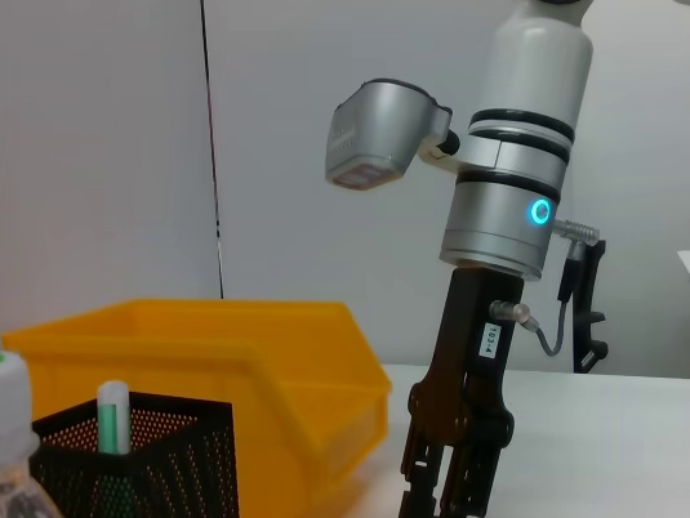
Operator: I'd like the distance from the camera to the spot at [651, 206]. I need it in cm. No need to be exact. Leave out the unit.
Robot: 247
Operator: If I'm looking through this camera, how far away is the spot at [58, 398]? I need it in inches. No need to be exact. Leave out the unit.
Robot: 20
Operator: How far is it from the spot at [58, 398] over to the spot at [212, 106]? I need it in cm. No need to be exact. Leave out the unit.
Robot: 48
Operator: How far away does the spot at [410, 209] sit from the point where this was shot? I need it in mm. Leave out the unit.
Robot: 853
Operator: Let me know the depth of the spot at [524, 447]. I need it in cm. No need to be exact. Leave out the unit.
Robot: 59
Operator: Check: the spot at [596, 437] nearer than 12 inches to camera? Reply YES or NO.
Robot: NO.
